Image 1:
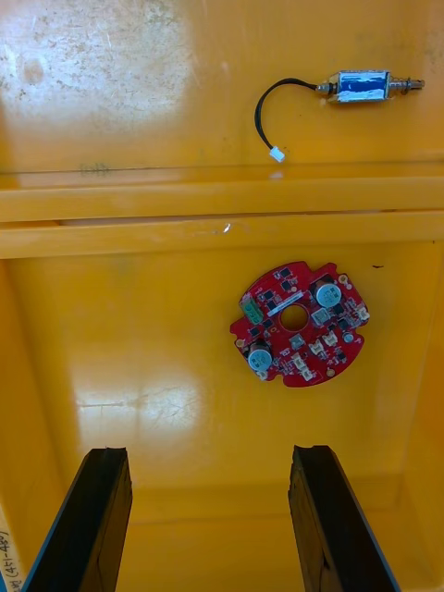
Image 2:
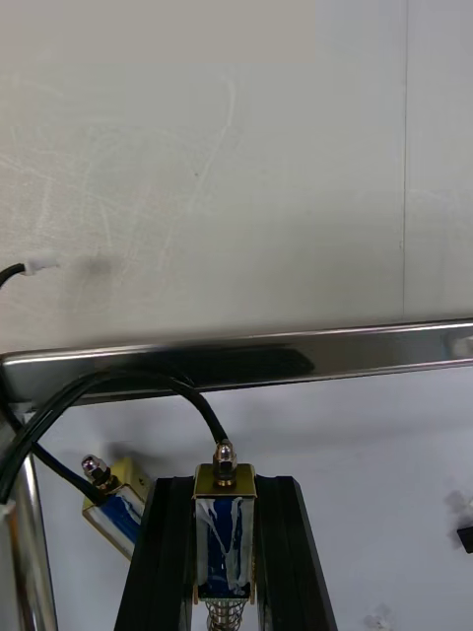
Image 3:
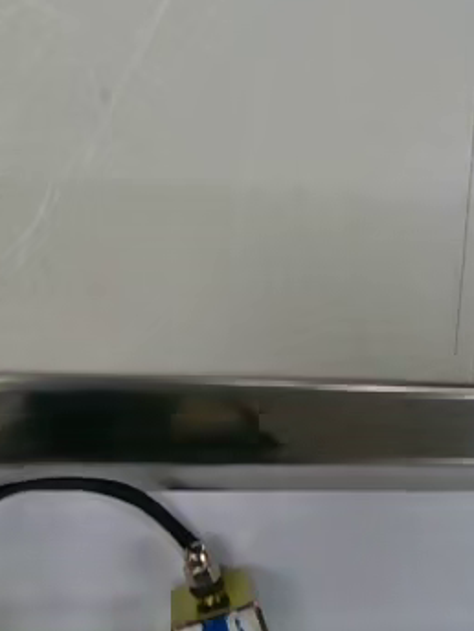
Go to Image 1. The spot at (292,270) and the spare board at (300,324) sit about 4 cm from each other.
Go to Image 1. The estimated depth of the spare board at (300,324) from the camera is 26 cm.
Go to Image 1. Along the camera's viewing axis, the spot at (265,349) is 25 cm out.
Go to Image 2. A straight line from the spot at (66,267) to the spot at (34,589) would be 10 cm long.
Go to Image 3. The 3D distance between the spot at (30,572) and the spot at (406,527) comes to 7 cm.
